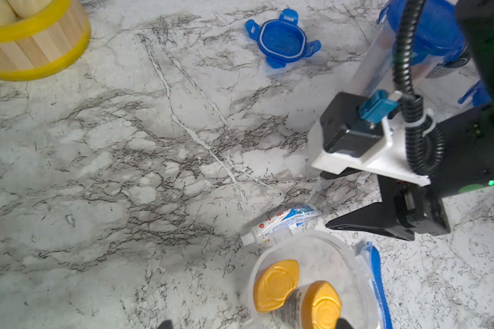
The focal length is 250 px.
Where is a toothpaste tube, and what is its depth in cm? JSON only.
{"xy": [286, 221], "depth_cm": 29.3}
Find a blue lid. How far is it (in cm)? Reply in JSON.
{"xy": [438, 37], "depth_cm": 24.2}
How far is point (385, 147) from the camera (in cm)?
16.2
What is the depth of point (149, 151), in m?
0.310
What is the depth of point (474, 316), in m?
0.297
